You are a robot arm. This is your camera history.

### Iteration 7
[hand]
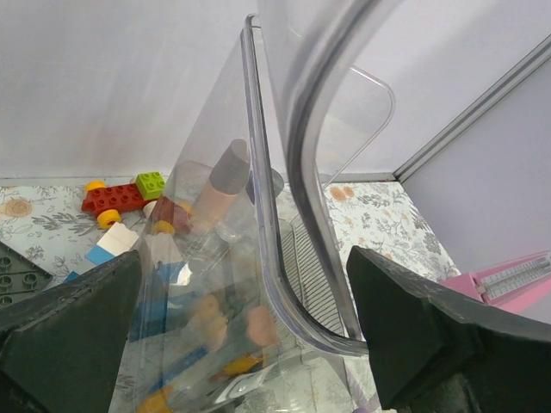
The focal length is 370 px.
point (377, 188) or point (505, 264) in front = Point (505, 264)
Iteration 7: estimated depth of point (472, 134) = 0.88 m

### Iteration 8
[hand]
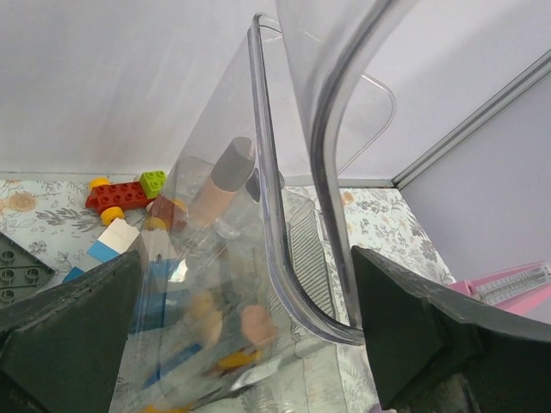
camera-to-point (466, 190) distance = 0.91 m
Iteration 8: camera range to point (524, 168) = 0.82 m
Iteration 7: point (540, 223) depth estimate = 0.79 m
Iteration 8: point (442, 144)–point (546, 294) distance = 0.40 m
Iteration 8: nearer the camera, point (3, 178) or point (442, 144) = Point (3, 178)
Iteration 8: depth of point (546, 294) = 0.67 m
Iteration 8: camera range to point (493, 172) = 0.86 m
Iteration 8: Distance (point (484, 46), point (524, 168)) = 0.31 m
